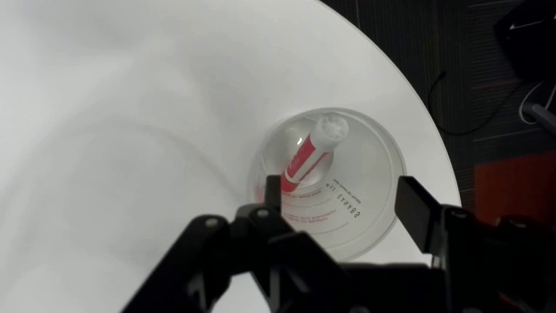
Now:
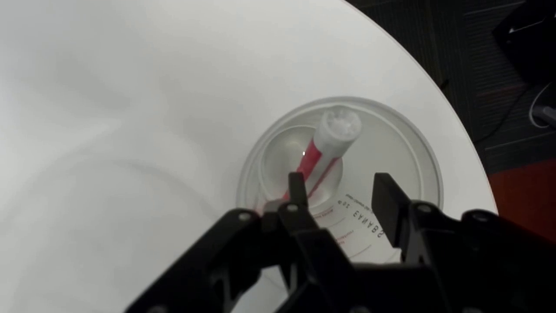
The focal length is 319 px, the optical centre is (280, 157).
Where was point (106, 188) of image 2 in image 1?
[131, 169]
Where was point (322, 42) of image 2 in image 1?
[324, 55]
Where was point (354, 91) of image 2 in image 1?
[348, 98]
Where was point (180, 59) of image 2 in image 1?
[199, 62]
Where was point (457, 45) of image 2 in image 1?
[458, 38]
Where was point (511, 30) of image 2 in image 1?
[511, 27]
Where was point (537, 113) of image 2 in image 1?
[526, 110]
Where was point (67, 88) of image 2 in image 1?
[100, 81]
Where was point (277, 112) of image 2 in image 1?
[281, 113]
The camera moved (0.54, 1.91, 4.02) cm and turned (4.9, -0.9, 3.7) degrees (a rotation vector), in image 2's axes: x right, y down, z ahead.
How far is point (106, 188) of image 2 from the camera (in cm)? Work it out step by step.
Same point in image 1: (131, 169)
Lens distortion: small
Without the rotation = (131, 169) rotated by (-4.9, 0.9, -3.7) degrees = (138, 206)
Parallax in x = 138 - 106 = 32 px
Pixels from centre = 138 - 280 = -142 px
Depth = (focal length * move right - pixels from centre * move ahead) / parallax = (319 * 0.54 - (-142) * 4.02) / 32 = (172.26 - (-570.84)) / 32 = 743.1 / 32 = 23.2 cm
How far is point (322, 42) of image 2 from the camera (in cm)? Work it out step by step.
Same point in image 1: (324, 55)
Lens distortion: small
Without the rotation = (324, 55) rotated by (-4.9, 0.9, -3.7) degrees = (322, 81)
Parallax in y = 81 - 42 = 39 px
Pixels from centre = 81 - 157 = -76 px
Depth = (focal length * move down - pixels from centre * move ahead) / parallax = (319 * 1.91 - (-76) * 4.02) / 39 = (609.29 - (-305.52)) / 39 = 914.81 / 39 = 23.5 cm
